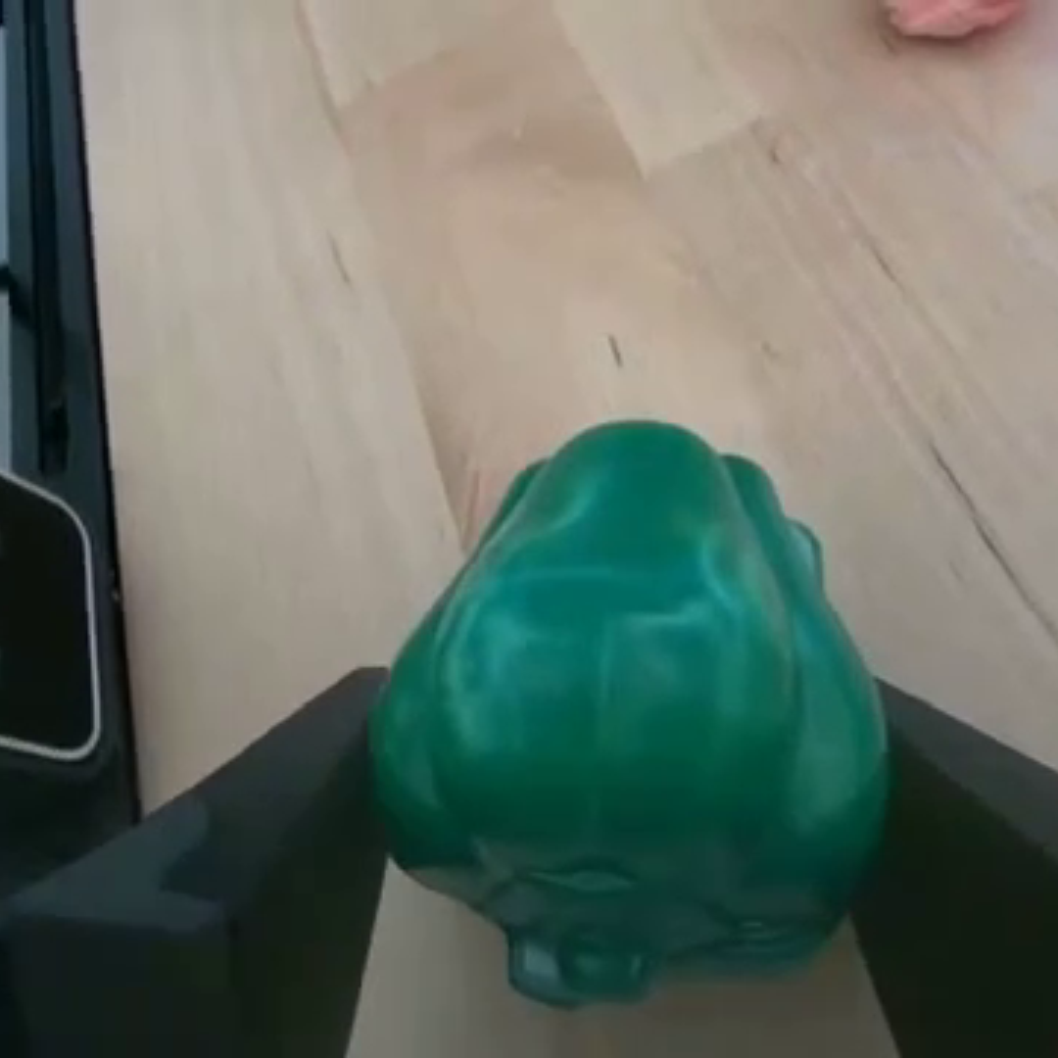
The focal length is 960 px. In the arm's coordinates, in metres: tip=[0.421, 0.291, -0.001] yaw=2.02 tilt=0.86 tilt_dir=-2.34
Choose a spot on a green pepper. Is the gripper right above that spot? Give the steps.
Green pepper: at (630, 692)
Going straight down, the gripper lands at: (610, 693)
Gap right in the image ~ 0.012 m
Gap up in the image ~ -0.010 m
Image right, in the arm's axes = (cos(yaw), sin(yaw)) = (cos(2.02), sin(2.02)) = (-0.434, 0.901)
Image up, in the arm's axes = (-sin(yaw), cos(yaw)) = (-0.901, -0.434)
Move = gap right * image right + gap up * image up = 0.012 * (-0.434, 0.901) + (-0.010) * (-0.901, -0.434) = (0.004, 0.015) m
Target = tip + move = (0.421, 0.291) + (0.004, 0.015) = (0.425, 0.306) m
Distance to move = sqrt(0.004**2 + 0.015**2) = 0.016 m
Lined up (within 0.02 m)? 0.016 < 0.02, so yes
